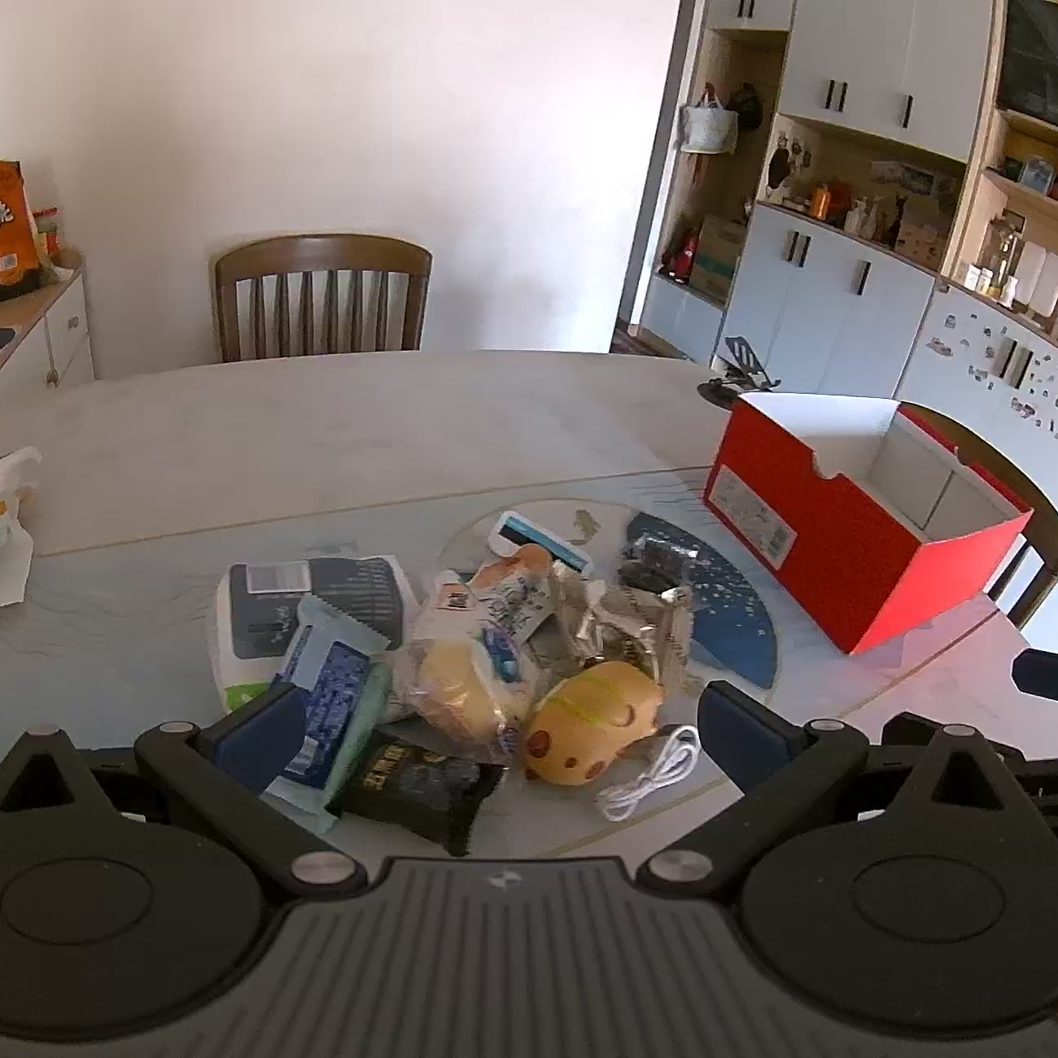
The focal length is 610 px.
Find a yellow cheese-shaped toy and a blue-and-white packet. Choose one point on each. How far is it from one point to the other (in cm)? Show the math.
Yellow cheese-shaped toy: at (594, 721), depth ≈ 28.3 cm
Blue-and-white packet: at (325, 701), depth ≈ 28.5 cm
Offset across the image ≈ 13.2 cm
Depth offset = 28.5 - 28.3 = 0.2 cm
Distance = sqrt(offset across the image^2 + depth offset^2) = sqrt(13.2^2 + 0.2^2) = 13.2 cm
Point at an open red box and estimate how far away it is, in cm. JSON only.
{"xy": [867, 530], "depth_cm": 37.8}
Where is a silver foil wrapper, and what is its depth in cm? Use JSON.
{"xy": [631, 623], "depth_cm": 34.1}
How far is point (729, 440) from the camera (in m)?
0.498
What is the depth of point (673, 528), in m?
0.504
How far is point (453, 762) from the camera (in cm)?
27.1
